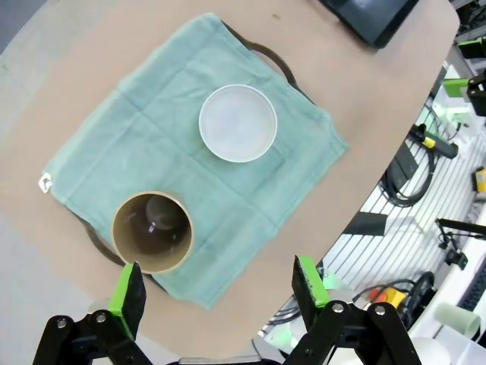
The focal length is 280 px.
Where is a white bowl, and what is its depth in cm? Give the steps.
Location: (237, 115)
Edge pixels: (238, 84), (238, 162)
Span in the image = 162 - 84 = 78 px
Physical span ~ 11.7 cm
Depth = focal length * physical span / span in the image = 280 * 11.7 / 78 = 42.0 cm
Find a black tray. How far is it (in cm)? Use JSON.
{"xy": [375, 19], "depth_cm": 47.5}
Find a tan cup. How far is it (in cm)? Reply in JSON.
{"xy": [153, 231], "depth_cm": 42.8}
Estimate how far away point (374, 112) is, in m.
0.488
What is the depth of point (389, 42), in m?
0.486
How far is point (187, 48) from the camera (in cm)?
40.3
